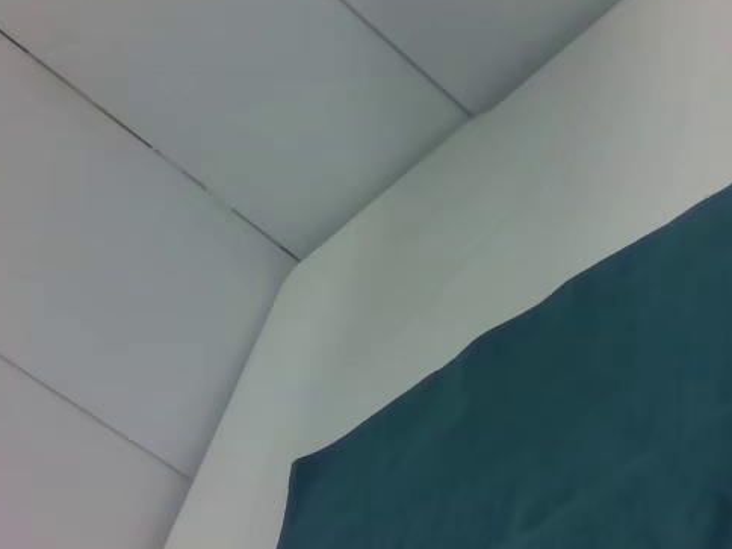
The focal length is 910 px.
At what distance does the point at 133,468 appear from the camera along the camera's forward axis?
1035 millimetres

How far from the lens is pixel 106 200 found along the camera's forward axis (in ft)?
3.713

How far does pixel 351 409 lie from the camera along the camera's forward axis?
0.810 meters

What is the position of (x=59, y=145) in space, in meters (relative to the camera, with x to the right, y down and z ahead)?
(-0.375, -0.158, 1.114)

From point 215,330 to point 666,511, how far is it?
82.0cm

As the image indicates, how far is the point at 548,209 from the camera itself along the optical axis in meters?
0.739

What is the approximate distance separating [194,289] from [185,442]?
0.660 feet

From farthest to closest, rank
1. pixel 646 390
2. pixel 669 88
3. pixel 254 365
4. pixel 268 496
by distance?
1. pixel 254 365
2. pixel 268 496
3. pixel 669 88
4. pixel 646 390

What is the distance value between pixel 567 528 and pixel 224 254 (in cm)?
81.9

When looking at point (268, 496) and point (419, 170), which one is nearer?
point (268, 496)

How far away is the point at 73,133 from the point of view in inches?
44.52

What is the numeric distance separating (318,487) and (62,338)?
0.424 meters

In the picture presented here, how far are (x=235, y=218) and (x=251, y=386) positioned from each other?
261 millimetres

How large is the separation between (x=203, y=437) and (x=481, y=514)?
62.6cm

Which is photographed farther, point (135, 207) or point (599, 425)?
point (135, 207)

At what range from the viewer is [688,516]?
41.6 cm

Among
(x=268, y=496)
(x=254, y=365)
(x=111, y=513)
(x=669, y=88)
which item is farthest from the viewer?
(x=254, y=365)

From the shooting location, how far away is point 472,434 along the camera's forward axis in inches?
24.06

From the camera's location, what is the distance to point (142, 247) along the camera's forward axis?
114.6 cm

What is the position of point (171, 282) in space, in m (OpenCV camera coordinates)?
(-0.248, 0.010, 1.158)

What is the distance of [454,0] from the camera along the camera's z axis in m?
0.964

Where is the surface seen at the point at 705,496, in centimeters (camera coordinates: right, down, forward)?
(15.0, 9.9, 41.6)

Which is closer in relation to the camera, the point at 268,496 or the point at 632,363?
the point at 632,363
